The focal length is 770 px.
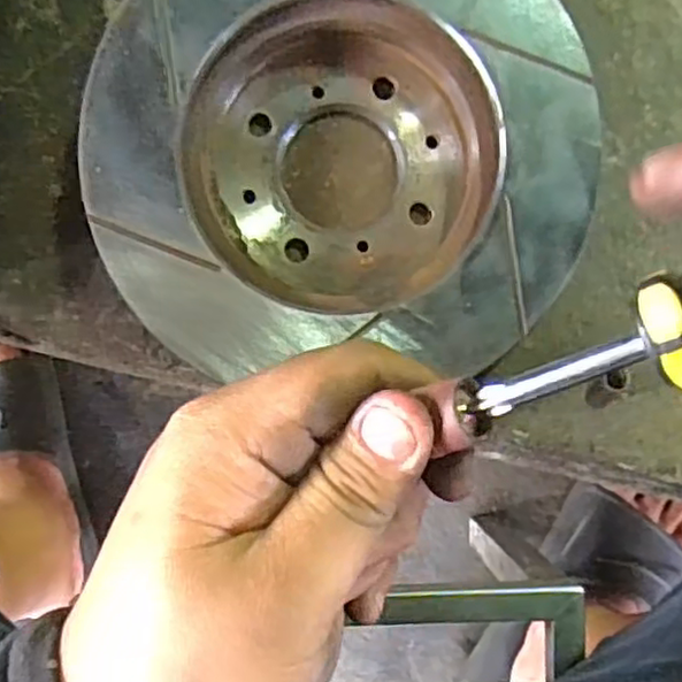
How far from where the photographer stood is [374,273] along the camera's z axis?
41.6cm

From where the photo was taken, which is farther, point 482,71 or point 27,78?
point 27,78

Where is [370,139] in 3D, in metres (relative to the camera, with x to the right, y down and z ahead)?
(0.016, -0.110, 0.426)

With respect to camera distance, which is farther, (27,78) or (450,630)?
(450,630)

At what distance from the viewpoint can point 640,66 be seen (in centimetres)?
43.5

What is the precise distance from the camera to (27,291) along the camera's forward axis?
424 mm

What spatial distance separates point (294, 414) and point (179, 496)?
0.028m

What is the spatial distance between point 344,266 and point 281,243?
0.037m

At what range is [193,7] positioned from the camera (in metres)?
0.380

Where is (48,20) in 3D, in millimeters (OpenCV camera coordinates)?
(-159, -174, 423)

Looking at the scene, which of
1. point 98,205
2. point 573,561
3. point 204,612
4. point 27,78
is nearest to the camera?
point 204,612

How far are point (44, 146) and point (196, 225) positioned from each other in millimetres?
113

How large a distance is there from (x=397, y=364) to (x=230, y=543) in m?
0.052

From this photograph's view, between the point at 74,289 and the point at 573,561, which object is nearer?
the point at 74,289

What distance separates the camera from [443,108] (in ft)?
1.377

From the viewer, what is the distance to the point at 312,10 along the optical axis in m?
0.390

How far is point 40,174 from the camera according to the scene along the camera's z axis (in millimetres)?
425

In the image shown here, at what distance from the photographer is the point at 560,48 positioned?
38.2cm

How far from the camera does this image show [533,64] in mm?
382

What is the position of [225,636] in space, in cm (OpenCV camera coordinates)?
(-2.2, 5.5, 14.0)

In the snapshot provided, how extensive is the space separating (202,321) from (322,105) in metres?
0.139

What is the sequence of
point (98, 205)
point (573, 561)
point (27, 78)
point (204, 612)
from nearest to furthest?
1. point (204, 612)
2. point (98, 205)
3. point (27, 78)
4. point (573, 561)

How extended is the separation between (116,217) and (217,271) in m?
0.056
